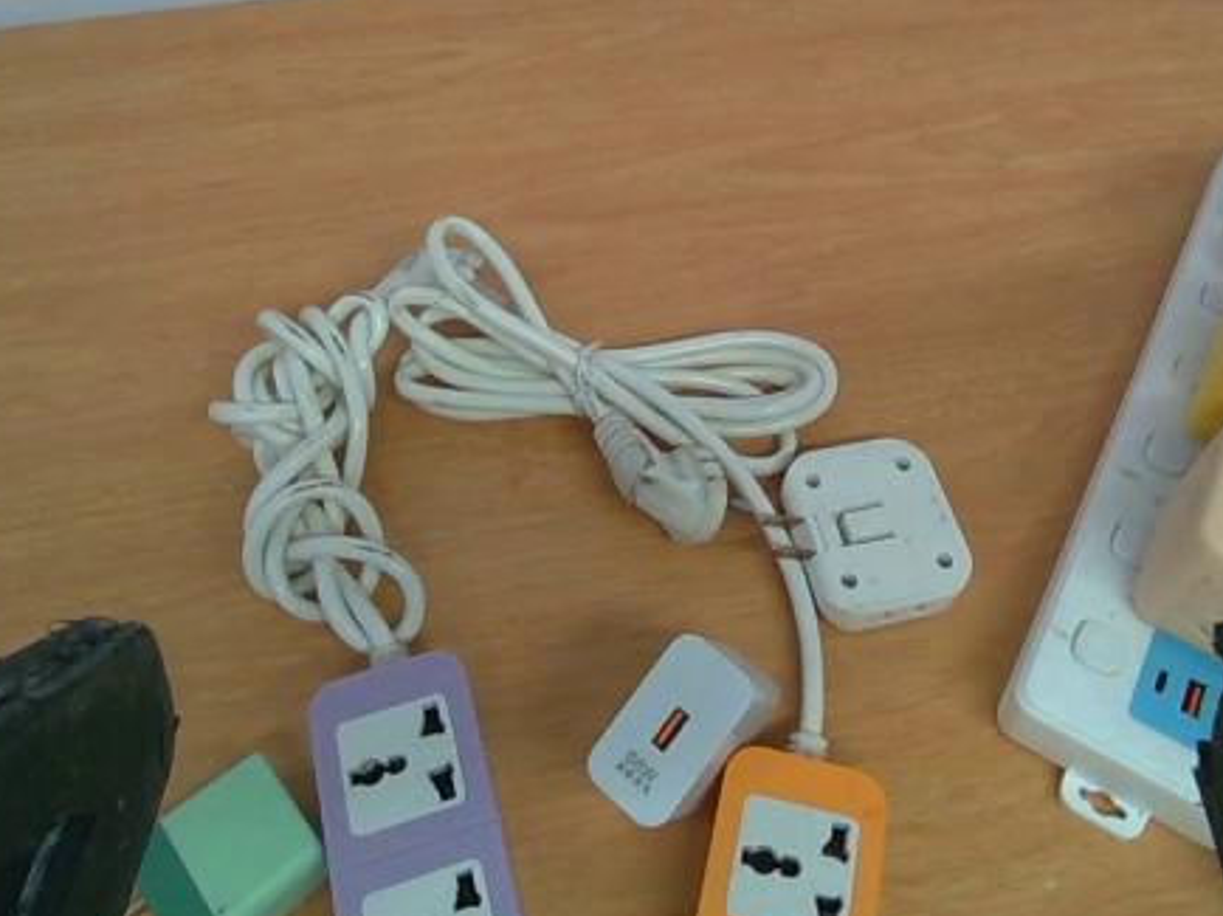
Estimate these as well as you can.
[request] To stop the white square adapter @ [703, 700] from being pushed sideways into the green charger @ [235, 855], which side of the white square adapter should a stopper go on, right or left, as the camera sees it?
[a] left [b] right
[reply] a
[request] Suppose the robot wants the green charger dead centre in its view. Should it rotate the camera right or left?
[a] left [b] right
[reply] a
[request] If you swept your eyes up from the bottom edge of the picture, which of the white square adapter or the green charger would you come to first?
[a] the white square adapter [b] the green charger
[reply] b
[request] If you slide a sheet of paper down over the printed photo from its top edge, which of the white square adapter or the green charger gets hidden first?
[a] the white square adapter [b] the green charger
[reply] a
